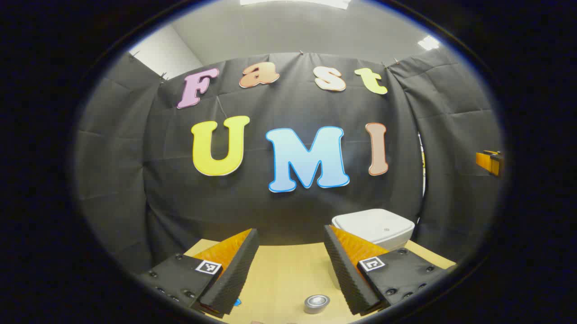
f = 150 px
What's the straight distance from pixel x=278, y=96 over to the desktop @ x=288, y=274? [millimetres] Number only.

953

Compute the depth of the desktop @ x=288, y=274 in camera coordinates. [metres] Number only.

0.435

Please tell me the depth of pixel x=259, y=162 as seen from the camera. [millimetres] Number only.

644

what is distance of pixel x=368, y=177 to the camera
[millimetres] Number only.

652

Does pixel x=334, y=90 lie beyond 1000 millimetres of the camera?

No.

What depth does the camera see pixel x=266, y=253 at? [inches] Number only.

23.6

